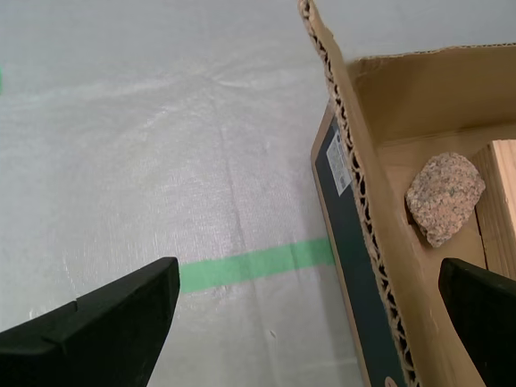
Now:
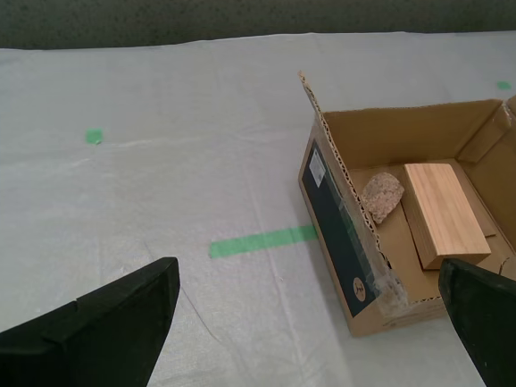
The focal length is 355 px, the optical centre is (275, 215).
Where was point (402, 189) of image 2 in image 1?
[481, 185]
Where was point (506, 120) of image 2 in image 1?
out of view
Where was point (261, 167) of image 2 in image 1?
[252, 136]
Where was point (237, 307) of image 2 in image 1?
[204, 379]
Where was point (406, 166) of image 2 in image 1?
[494, 145]
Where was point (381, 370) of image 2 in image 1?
out of view
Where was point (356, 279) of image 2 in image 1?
[391, 380]
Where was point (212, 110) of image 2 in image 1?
[180, 32]
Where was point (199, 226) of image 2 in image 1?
[151, 241]
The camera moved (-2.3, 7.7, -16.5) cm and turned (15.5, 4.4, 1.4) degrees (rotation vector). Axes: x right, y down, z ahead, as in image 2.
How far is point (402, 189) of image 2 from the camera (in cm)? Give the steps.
Match in image 1: (481, 185)
Lens distortion: small
With the camera's turn undone = (481, 185) rotated by (-15.5, -4.4, -1.4) degrees = (449, 277)
Parallax in y = 277 - 189 = 88 px
Pixels from centre = 277 - 215 = 62 px
Depth = (focal length × move down - pixels from centre × move ahead) / parallax = (355 × 7.7 - 62 × (-16.5)) / 88 = (2733.5 - (-1023)) / 88 = 3756.5 / 88 = 42.7 cm
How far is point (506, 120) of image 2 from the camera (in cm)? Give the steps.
Match in image 1: out of view, so can't triangulate
Depth by eye ≈ 41.7 cm
